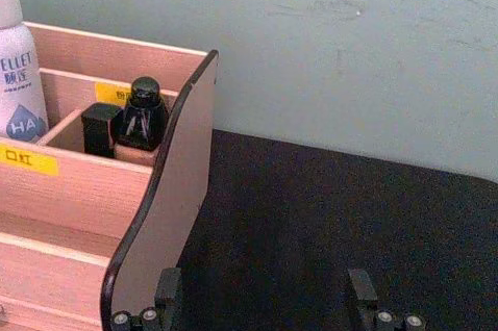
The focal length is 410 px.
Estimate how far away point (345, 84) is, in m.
0.435
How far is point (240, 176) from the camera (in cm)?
41.3
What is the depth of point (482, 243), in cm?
37.0
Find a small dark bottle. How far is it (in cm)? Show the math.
Position in the image: (145, 115)
Endpoints: (137, 148), (154, 79)
Span in pixels = √((154 - 137)² + (148 - 79)²) = 71 px
True span ≈ 4.2 cm
Depth = focal length · true span / span in pixels = 410 · 4.2 / 71 = 24.3 cm
